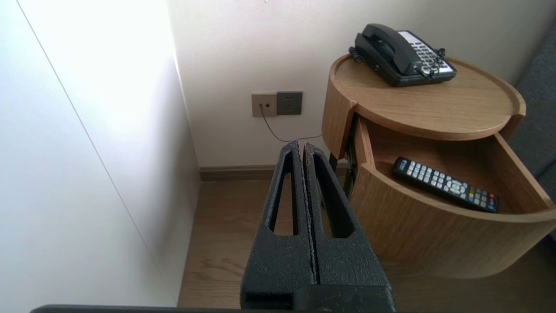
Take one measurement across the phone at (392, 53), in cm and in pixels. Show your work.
Physical size ≈ 23.6 cm
Edges: (357, 35), (444, 81)
Size in the image = √((444 - 357)² + (81 - 35)²) = 98 px
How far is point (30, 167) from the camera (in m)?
0.291
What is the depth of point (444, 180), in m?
0.511
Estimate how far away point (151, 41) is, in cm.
63.4
